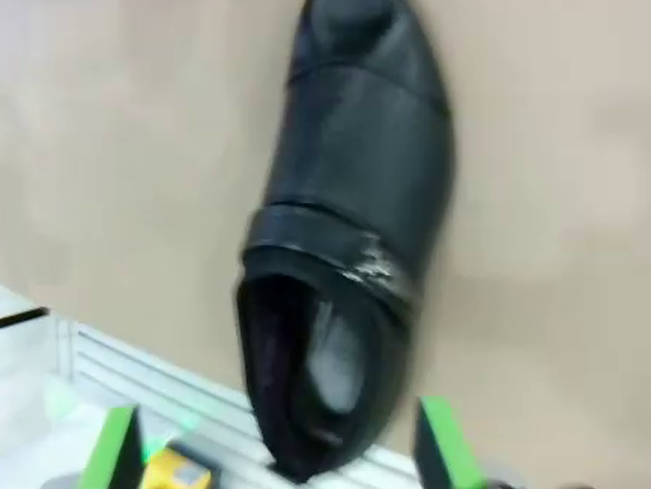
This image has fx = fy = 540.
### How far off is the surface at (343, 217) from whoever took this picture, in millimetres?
Roughly 249 millimetres.

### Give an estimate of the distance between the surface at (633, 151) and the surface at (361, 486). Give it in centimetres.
41.2 centimetres or so.

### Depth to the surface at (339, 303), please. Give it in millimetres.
About 239 millimetres.

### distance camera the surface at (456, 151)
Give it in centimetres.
That's 28.9 centimetres.

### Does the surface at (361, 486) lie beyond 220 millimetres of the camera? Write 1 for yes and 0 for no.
1

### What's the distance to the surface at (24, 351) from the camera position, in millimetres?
Looks like 847 millimetres.

